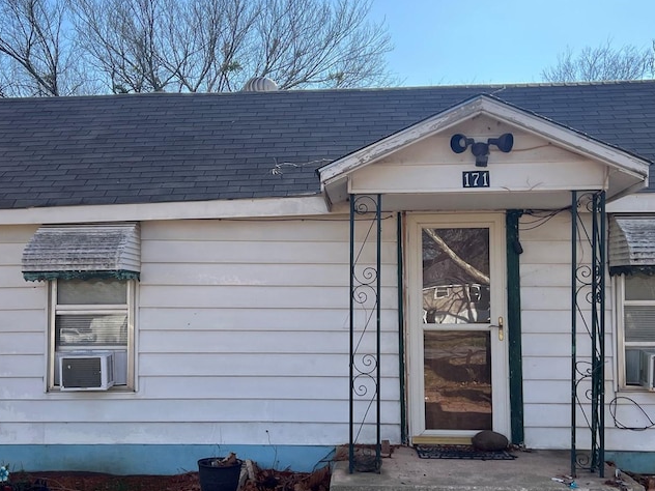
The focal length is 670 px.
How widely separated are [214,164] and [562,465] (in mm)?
4421

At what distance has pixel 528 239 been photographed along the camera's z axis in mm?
6388

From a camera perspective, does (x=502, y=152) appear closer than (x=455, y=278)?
Yes

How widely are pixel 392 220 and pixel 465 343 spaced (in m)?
1.38

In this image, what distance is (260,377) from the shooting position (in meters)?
6.37

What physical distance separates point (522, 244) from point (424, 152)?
165 centimetres

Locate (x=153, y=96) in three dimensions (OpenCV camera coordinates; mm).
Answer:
(-2336, -1996, 9064)

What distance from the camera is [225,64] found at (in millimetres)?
19122

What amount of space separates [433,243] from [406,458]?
2.03 m

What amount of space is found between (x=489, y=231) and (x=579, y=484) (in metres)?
2.42

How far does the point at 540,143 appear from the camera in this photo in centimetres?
532

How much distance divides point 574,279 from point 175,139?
15.0 ft

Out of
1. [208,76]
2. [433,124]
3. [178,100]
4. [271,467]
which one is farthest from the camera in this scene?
[208,76]

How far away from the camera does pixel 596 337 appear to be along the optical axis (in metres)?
6.00

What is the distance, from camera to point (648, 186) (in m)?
6.19

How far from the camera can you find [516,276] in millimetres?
6365

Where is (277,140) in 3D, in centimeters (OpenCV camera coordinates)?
(-57, -118, 761)

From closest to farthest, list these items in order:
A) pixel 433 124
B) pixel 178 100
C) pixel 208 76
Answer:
1. pixel 433 124
2. pixel 178 100
3. pixel 208 76

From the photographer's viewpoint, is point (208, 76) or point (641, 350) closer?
point (641, 350)

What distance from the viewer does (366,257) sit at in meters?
6.36

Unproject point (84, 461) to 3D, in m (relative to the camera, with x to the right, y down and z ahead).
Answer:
(-2.35, 2.09, 6.33)

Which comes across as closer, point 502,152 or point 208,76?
point 502,152

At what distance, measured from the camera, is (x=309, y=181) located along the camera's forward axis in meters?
6.56
